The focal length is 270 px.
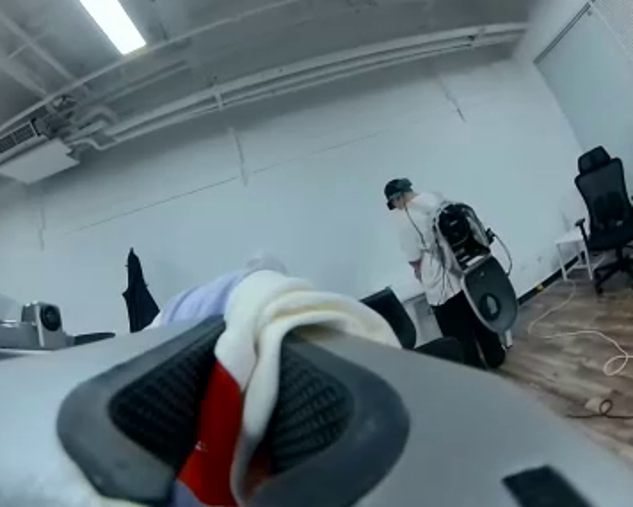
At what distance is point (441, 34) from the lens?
207.6 cm

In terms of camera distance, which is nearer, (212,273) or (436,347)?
(436,347)

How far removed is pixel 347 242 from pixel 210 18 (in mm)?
2592

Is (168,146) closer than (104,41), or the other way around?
(104,41)

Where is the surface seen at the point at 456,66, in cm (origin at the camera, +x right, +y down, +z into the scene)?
(185.1, -210.6, 274.2)

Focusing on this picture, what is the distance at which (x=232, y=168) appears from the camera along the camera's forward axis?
94.16 inches

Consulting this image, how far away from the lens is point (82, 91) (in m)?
1.63

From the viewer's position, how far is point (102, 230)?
220.6cm

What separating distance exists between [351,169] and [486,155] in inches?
60.91

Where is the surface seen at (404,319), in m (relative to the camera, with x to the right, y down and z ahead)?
(0.190, 0.144, 0.608)

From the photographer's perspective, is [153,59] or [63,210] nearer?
[153,59]

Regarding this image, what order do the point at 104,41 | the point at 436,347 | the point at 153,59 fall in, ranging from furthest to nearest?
the point at 153,59, the point at 104,41, the point at 436,347

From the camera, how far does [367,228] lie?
2.52m

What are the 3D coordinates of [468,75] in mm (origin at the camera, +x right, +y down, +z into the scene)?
(1987, -1981, 2750)

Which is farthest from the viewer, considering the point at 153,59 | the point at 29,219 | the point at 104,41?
the point at 29,219

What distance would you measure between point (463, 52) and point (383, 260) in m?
2.85

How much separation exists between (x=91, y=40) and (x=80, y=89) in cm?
55.4

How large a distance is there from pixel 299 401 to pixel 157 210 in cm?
269.1

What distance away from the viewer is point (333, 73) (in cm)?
215.9

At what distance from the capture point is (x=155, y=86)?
213.6 centimetres

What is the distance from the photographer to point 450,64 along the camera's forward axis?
2.73 m

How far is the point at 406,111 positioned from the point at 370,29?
1041 millimetres

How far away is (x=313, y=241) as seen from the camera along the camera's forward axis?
245.9 centimetres
